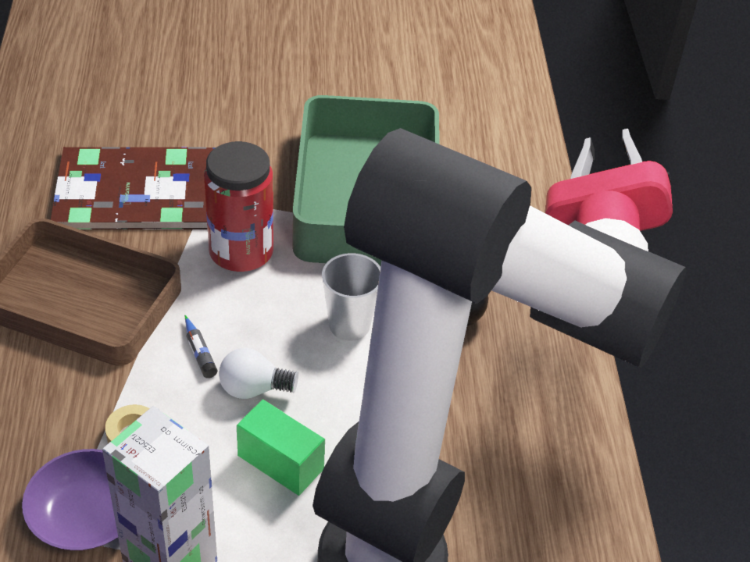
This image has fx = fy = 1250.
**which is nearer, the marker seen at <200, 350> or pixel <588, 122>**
The marker seen at <200, 350>.

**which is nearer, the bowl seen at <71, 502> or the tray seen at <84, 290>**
The bowl.

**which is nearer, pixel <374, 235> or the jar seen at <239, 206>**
Pixel <374, 235>.

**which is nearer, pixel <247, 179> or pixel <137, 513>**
Pixel <137, 513>.

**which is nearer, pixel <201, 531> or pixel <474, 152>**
Pixel <201, 531>.

